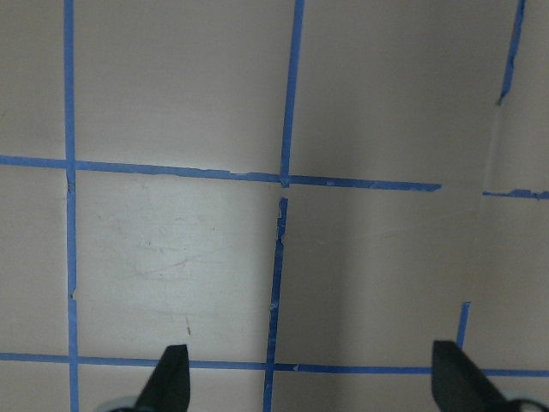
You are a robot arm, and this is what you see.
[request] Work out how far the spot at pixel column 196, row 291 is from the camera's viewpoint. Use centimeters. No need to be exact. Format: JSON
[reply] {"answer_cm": 47}
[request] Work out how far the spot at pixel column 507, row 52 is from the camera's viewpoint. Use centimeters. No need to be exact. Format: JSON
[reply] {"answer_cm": 44}
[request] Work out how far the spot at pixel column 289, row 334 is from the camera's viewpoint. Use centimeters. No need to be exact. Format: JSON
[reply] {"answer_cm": 49}
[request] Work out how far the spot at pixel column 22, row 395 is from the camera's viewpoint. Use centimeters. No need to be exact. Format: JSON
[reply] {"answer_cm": 48}
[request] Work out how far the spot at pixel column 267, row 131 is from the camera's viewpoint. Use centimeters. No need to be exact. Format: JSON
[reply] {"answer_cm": 44}
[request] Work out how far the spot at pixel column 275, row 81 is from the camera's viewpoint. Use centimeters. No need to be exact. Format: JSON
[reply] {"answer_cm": 43}
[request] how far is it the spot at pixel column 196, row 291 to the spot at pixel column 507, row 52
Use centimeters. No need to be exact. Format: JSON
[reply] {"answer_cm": 44}
